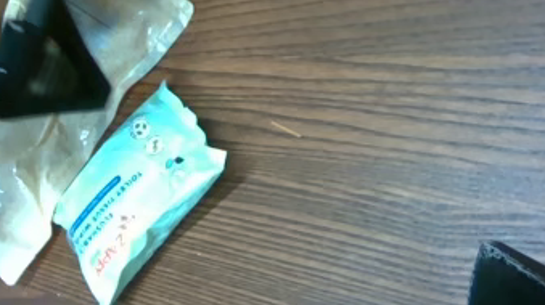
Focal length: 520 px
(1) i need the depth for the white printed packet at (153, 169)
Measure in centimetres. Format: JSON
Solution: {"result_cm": 29.9}
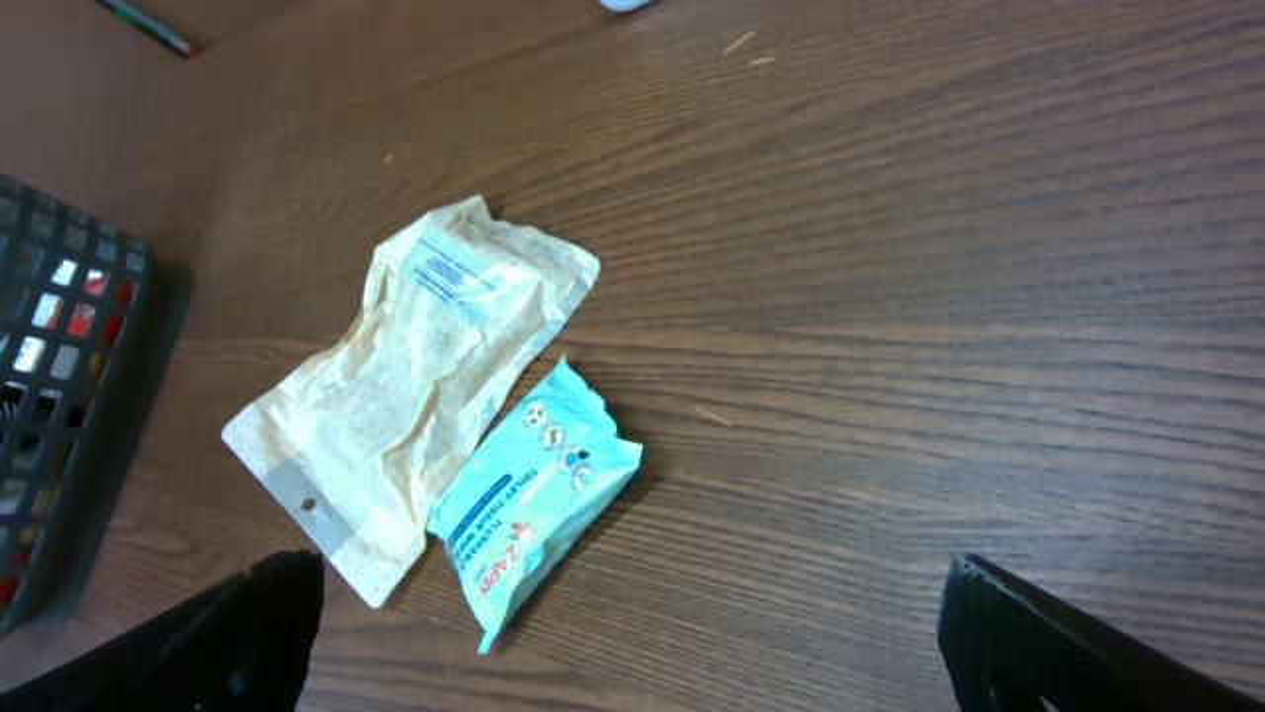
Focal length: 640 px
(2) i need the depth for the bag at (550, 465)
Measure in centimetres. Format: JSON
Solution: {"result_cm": 29.9}
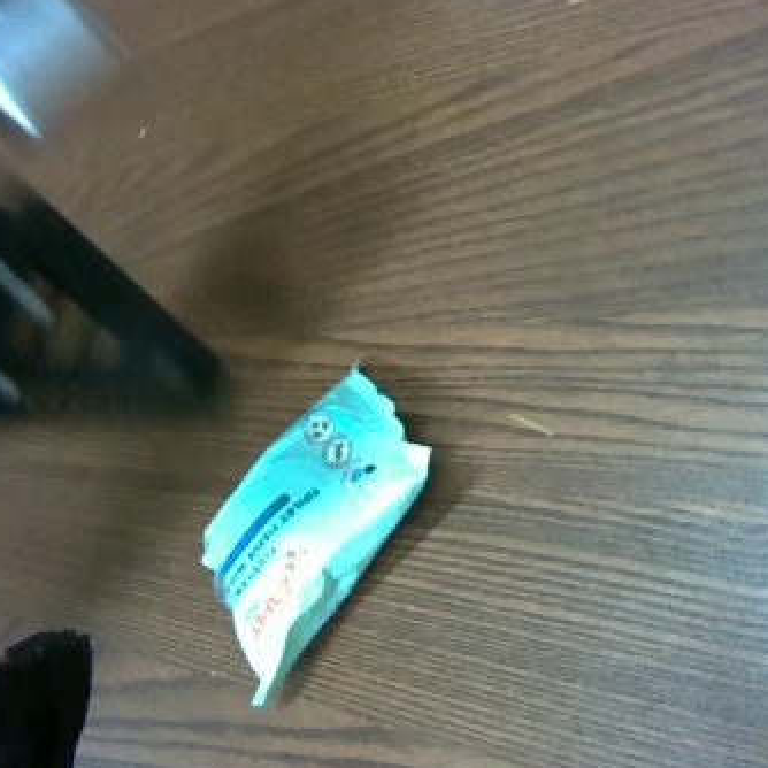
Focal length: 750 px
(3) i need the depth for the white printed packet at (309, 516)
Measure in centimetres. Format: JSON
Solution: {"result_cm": 29.0}
